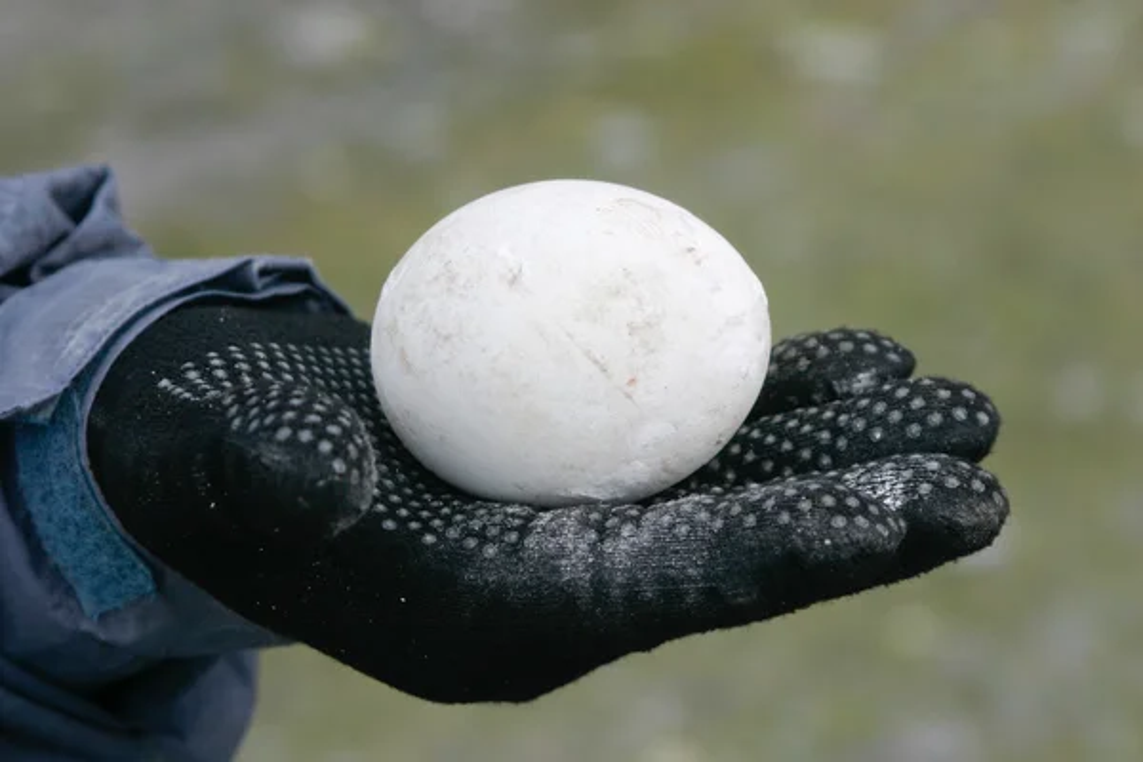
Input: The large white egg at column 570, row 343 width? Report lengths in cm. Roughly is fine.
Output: 7
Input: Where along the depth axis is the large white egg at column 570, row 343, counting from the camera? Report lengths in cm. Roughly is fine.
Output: 45
